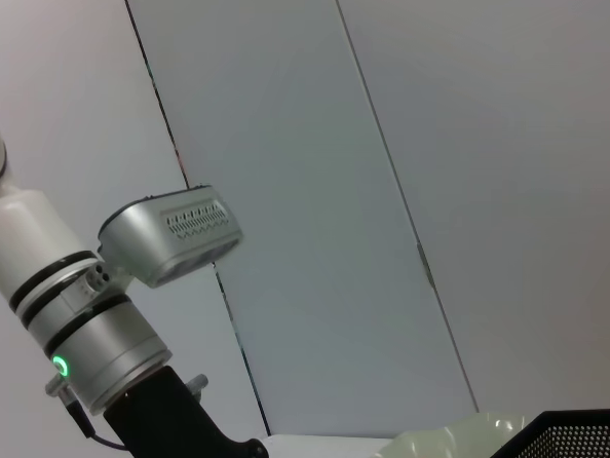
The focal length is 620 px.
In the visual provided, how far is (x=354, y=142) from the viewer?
691 millimetres

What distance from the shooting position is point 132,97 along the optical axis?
966 millimetres

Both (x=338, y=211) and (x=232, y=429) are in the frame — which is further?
(x=232, y=429)

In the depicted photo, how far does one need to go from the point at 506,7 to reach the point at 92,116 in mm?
623

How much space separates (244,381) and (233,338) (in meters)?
0.068

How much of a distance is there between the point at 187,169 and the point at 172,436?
25.90 inches

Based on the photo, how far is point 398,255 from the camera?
0.679 metres

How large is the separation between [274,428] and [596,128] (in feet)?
2.141

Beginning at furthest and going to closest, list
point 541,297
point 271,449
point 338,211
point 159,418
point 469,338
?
point 271,449 > point 338,211 > point 469,338 > point 541,297 > point 159,418

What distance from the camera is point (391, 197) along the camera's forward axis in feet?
2.193

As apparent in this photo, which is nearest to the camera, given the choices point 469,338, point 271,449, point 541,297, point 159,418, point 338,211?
point 159,418

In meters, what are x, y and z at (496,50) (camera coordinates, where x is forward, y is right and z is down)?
(0.544, 0.166, -0.155)

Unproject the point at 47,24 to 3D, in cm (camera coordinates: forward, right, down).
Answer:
(92.0, -37.4, -29.8)

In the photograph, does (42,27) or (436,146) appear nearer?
(436,146)

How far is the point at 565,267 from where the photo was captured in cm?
53.8

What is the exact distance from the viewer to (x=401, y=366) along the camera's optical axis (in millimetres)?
713

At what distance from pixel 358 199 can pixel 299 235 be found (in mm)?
123

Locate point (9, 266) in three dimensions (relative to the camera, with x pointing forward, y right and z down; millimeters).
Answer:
(377, -176, 22)

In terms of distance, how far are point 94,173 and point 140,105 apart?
0.135 m

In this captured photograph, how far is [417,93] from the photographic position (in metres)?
0.616

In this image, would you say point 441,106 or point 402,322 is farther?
point 402,322

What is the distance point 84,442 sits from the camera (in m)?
0.824

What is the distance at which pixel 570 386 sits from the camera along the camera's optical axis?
56.0cm
